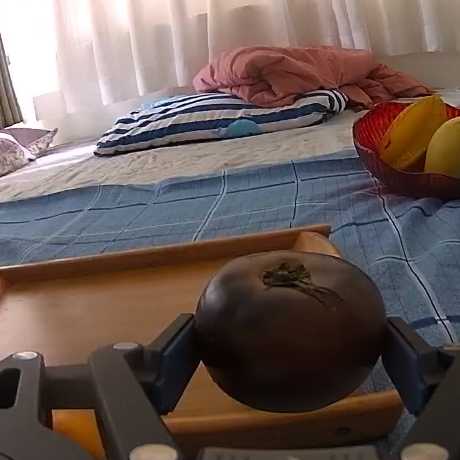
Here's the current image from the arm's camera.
the depth move for the red bowl @ (x=371, y=127) to reach the dark fruit @ (x=291, y=330), relative to the camera, is closer
Sliding the red bowl @ (x=371, y=127) over to the dark fruit @ (x=291, y=330) would move it in the image in this vertical direction: down.
To place the red bowl @ (x=371, y=127) at the dark fruit @ (x=291, y=330), the robot would have to move it horizontally to the left in the image.
